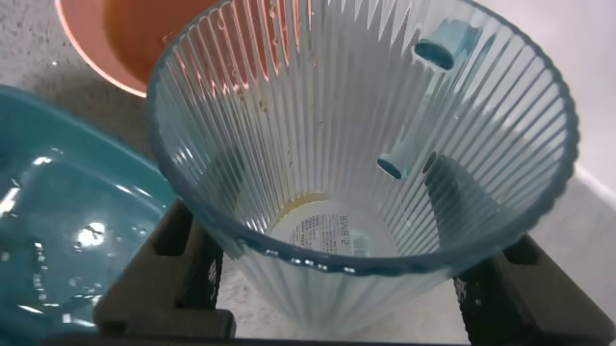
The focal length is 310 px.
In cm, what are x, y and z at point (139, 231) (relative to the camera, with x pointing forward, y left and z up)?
(28.1, 15.1, -4.9)

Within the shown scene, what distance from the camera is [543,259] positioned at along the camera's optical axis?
0.253ft

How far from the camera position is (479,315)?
0.271 feet

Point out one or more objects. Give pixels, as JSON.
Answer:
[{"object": "cup", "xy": [356, 154]}]

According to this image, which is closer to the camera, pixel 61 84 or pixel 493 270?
pixel 493 270

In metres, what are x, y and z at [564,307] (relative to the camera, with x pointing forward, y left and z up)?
(0.067, -0.056, -0.028)

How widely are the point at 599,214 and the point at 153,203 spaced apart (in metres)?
0.506

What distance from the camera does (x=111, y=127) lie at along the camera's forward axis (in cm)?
27.2

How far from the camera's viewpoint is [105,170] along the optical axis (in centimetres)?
26.7

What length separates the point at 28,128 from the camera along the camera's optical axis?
223 mm

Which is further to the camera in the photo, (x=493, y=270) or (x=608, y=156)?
(x=608, y=156)

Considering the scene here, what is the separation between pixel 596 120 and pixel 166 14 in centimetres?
39.4

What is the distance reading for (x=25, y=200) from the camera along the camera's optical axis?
0.263 meters

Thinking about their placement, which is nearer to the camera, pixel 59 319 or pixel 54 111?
pixel 54 111

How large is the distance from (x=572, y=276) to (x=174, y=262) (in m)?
0.475

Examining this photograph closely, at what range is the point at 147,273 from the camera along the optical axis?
0.072 meters

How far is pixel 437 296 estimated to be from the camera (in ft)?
1.119

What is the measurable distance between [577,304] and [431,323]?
0.313 meters
